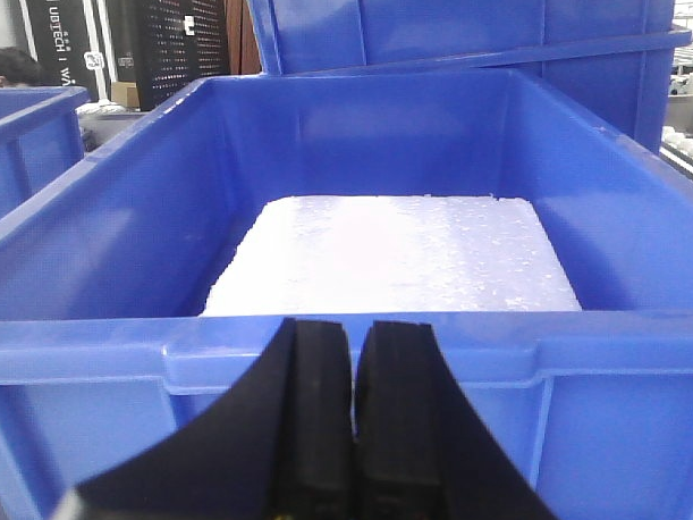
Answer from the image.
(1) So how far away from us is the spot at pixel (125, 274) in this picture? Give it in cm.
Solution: ~36.9 centimetres
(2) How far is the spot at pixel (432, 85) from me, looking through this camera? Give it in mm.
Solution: ~586 millimetres
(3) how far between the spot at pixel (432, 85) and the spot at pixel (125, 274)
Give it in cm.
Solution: ~37.4 centimetres
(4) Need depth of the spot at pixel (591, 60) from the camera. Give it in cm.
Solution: ~58.6 centimetres
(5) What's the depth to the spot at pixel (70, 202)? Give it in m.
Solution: ~0.310 metres
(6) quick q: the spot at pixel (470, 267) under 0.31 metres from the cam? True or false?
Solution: False
